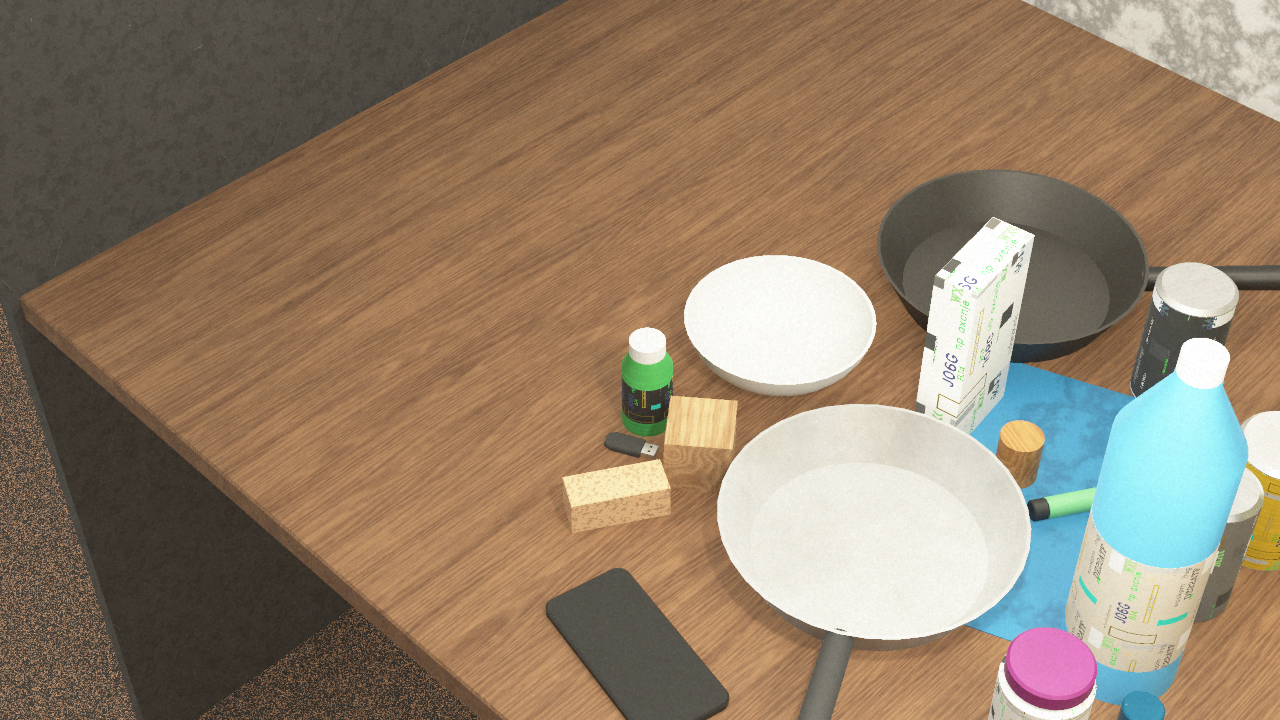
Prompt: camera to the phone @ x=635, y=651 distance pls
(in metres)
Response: The phone @ x=635, y=651 appears at a camera distance of 1.35 metres.

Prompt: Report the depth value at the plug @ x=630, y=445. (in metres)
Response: The depth of the plug @ x=630, y=445 is 1.51 metres.

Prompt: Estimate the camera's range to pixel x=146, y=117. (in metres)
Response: Along the camera's viewing axis, pixel x=146, y=117 is 1.66 metres out.

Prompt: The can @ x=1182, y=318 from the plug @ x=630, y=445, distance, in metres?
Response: The estimated distance from the plug @ x=630, y=445 to the can @ x=1182, y=318 is 0.46 metres.

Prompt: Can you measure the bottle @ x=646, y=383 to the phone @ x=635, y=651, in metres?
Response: The direct distance between the bottle @ x=646, y=383 and the phone @ x=635, y=651 works out to 0.24 metres.

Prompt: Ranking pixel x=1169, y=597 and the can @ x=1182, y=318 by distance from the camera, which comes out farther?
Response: Comparing pixel x=1169, y=597 with the can @ x=1182, y=318, the object at greater depth is the can @ x=1182, y=318.

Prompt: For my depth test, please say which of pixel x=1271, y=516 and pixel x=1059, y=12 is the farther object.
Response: From the camera's viewpoint, the farther of pixel x=1271, y=516 and pixel x=1059, y=12 is pixel x=1059, y=12.

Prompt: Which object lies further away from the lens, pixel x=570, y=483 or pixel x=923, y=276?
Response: Between pixel x=570, y=483 and pixel x=923, y=276, the one lying at greater depth is pixel x=923, y=276.

